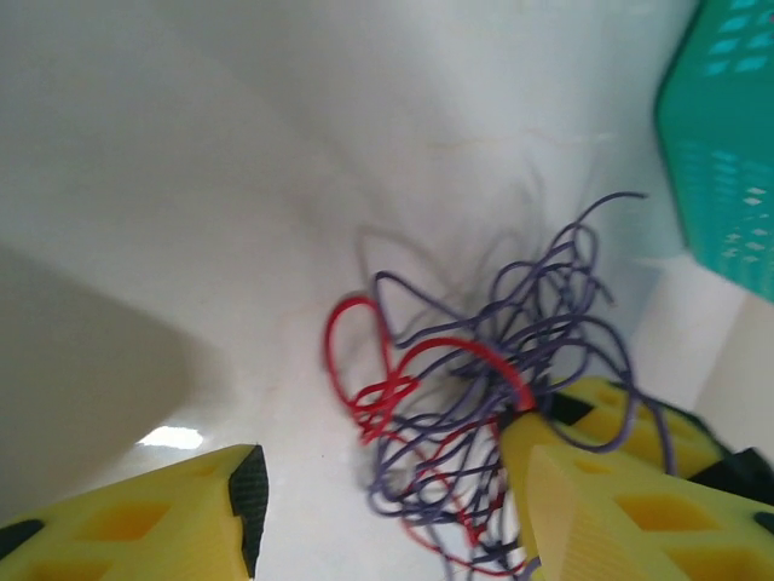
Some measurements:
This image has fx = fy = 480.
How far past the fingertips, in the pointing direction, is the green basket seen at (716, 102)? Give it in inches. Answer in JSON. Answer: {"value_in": 5.6}
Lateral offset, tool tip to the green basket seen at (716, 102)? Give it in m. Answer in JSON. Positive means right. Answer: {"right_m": 0.134}
